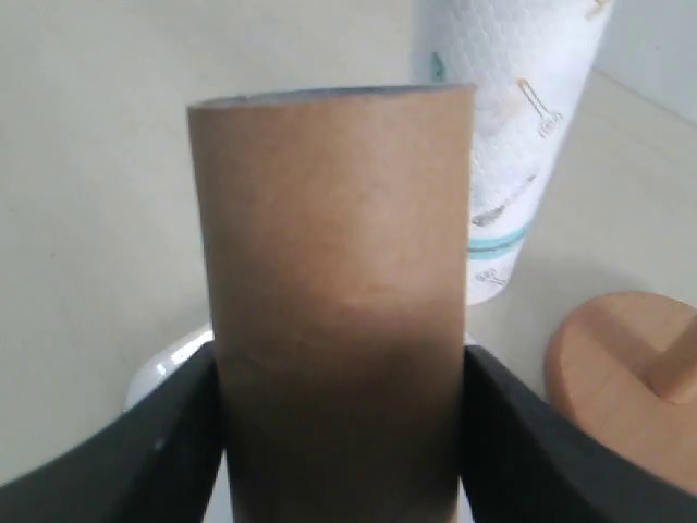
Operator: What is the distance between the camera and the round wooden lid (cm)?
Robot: 32.1 cm
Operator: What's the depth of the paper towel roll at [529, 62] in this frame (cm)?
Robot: 21.6 cm
